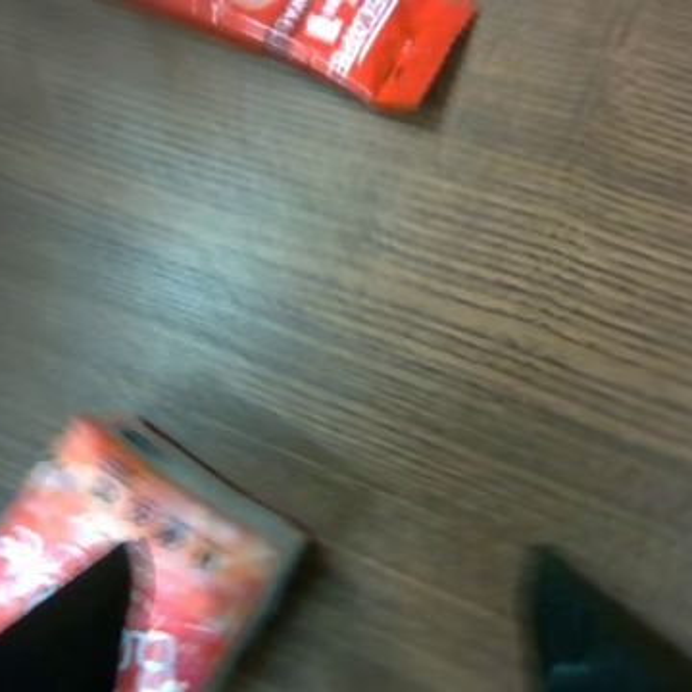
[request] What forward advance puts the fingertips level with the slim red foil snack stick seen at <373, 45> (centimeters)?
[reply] 9.2 centimeters
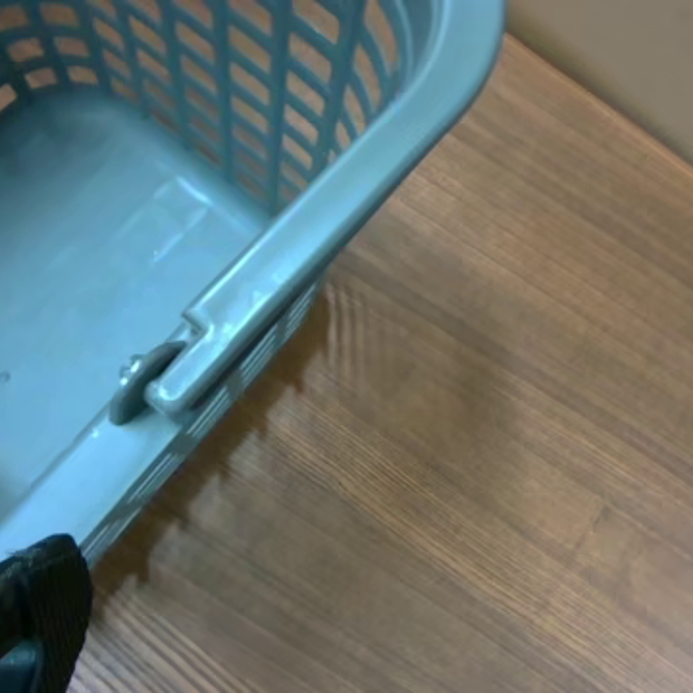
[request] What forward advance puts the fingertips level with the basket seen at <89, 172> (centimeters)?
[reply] 34.2 centimeters
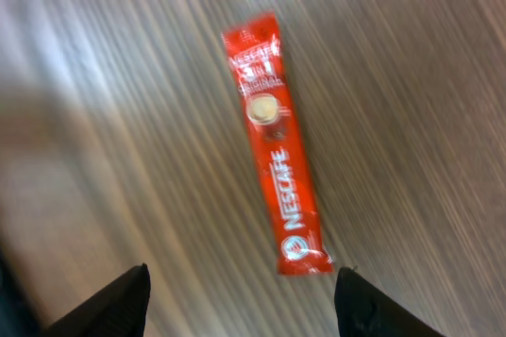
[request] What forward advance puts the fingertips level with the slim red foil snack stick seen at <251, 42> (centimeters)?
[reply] 12.8 centimeters
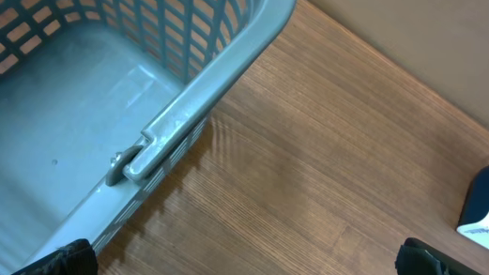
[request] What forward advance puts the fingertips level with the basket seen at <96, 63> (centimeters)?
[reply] 34.1 centimeters
